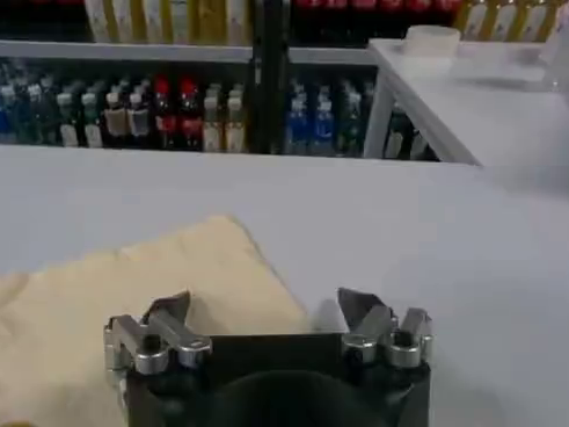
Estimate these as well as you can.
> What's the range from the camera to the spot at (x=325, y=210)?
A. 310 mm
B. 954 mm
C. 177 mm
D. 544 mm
A. 310 mm
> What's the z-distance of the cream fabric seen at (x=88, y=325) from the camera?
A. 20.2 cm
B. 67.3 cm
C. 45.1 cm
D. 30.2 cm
A. 20.2 cm
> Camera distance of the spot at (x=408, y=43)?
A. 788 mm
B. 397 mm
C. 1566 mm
A. 788 mm
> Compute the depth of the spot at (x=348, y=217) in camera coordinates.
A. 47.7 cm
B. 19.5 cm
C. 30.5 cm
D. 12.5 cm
C. 30.5 cm
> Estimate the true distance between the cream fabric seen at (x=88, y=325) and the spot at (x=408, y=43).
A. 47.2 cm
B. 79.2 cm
B. 79.2 cm
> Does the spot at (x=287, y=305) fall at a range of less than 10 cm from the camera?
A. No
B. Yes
A. No
